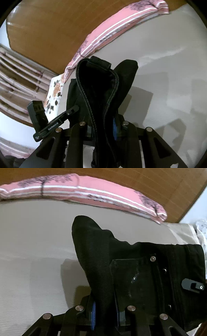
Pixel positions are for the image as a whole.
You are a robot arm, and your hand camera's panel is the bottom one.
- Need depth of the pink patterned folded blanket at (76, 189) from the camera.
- Depth: 35.8 cm.
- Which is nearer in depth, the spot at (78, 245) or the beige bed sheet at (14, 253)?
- The spot at (78, 245) is closer to the camera.
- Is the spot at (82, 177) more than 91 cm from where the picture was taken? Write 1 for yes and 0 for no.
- 0
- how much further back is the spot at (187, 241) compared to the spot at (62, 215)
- The spot at (187, 241) sits 40.5 cm further back.
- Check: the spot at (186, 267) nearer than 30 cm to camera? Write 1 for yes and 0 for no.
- 1
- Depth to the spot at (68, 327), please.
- It's roughly 5.4 cm from the lens.
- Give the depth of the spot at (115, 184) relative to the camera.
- Approximately 44.5 cm.
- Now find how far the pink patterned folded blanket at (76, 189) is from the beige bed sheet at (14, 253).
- They're about 31.8 cm apart.
